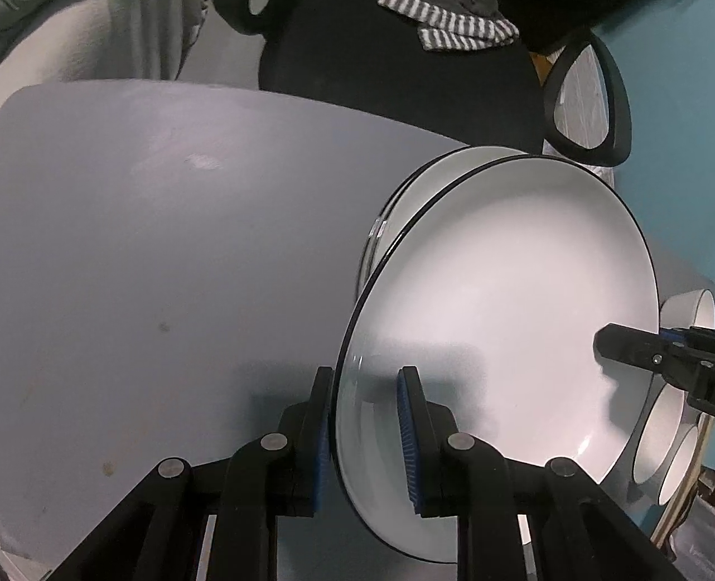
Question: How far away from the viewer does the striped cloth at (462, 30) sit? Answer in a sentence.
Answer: The depth at the striped cloth at (462, 30) is 0.402 metres.

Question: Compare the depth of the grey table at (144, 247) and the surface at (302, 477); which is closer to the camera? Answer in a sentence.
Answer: Comparing how far the grey table at (144, 247) and the surface at (302, 477) are from the camera, the nearer is the surface at (302, 477).

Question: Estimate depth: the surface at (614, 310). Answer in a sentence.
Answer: The estimated depth of the surface at (614, 310) from the camera is 0.154 metres.

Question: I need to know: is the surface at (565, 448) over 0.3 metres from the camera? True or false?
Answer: false

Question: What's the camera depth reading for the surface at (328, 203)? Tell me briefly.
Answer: The surface at (328, 203) sits 0.186 metres from the camera.

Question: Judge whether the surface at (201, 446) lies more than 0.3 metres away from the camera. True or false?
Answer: false

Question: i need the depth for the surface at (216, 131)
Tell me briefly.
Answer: The surface at (216, 131) sits 0.168 metres from the camera.

